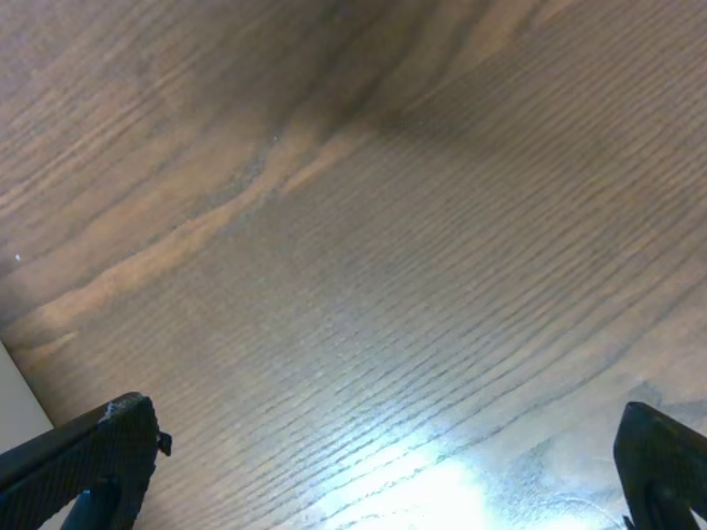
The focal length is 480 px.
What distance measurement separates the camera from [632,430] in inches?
3.34

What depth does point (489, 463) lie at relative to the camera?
0.799 ft

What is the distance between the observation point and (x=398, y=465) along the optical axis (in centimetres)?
25.0

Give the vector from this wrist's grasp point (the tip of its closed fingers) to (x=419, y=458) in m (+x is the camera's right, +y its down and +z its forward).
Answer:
(0.029, 0.067, 0.154)

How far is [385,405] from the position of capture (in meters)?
0.25

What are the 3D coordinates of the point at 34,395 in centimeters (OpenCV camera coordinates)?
(-17.8, 7.3, 27.6)

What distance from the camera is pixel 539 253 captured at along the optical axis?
0.770 feet

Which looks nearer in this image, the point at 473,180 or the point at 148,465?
the point at 148,465

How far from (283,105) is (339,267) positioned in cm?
8.9

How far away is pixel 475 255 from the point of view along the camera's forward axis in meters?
0.24

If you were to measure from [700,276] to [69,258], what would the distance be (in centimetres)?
33.0

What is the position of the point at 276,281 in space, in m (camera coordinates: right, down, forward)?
(-0.040, 0.009, 0.255)

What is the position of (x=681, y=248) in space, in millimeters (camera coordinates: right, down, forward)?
(162, -8, 225)

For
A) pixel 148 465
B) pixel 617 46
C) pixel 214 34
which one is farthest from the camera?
pixel 214 34

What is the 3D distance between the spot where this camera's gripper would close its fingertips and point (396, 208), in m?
0.16

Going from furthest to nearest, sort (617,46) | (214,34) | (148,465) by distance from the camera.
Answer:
(214,34)
(617,46)
(148,465)

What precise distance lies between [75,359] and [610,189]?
298 millimetres

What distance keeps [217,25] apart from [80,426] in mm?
229

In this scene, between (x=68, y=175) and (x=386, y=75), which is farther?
(x=68, y=175)

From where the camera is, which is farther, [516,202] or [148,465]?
[516,202]

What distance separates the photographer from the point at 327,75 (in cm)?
24.5

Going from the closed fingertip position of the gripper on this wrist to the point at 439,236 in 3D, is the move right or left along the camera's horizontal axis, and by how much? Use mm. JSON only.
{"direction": "right", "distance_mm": 39}

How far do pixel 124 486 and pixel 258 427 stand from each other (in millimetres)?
177

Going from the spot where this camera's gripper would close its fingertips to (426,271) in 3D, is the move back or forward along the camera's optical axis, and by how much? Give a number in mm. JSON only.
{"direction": "forward", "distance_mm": 148}

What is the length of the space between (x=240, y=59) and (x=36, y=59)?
11.5 cm

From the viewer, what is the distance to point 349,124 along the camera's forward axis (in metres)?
0.24

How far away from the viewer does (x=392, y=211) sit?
0.24m
